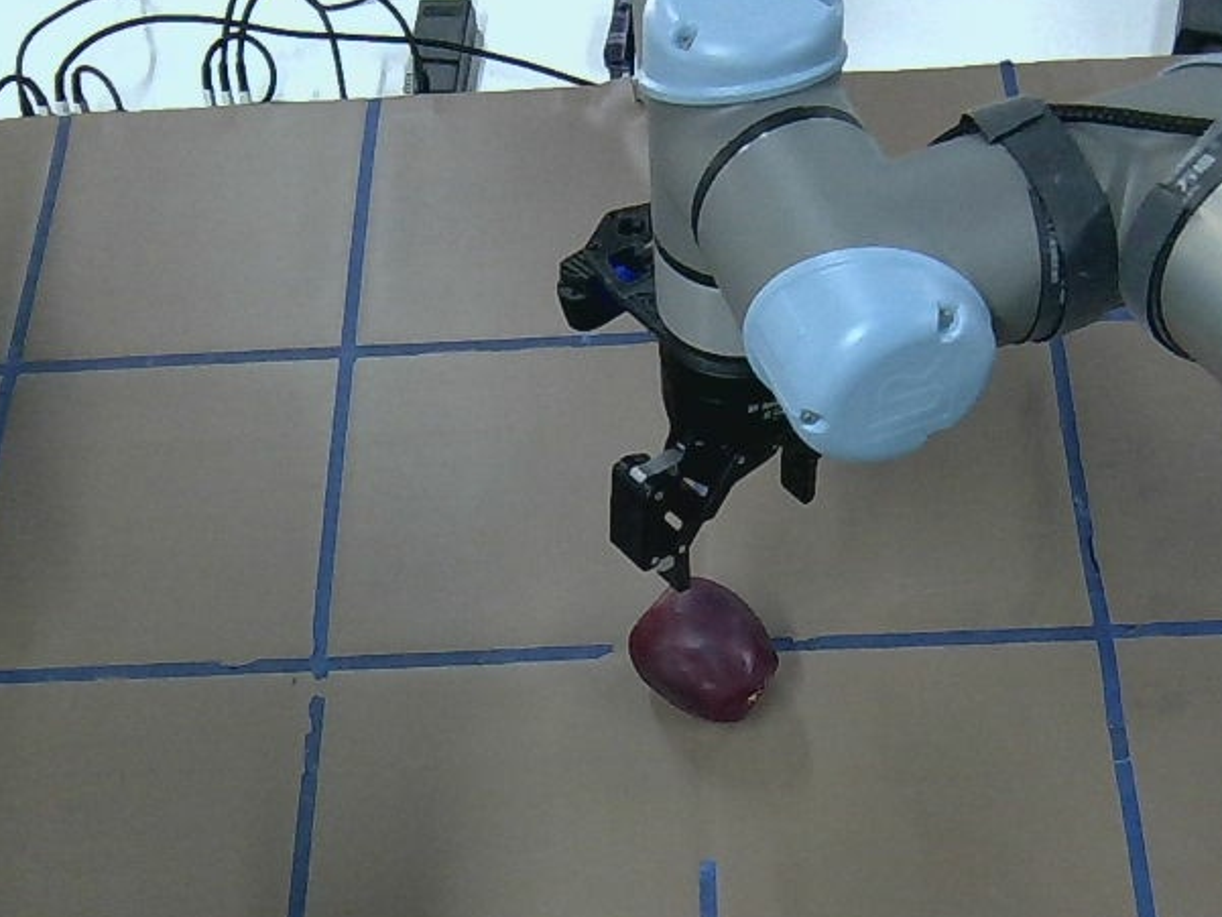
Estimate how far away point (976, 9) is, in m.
1.20
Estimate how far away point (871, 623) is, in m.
0.88
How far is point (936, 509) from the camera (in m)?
0.91
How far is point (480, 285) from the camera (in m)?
1.01
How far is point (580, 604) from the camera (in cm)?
90.0
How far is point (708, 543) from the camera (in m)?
0.91
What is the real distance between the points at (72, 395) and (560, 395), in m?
0.34
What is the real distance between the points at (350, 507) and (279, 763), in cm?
18.3
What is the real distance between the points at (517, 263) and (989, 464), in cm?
36.8
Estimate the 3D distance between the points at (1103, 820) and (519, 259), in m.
0.56
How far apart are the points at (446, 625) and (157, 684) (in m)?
0.19
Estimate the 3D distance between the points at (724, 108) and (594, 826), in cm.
44.2
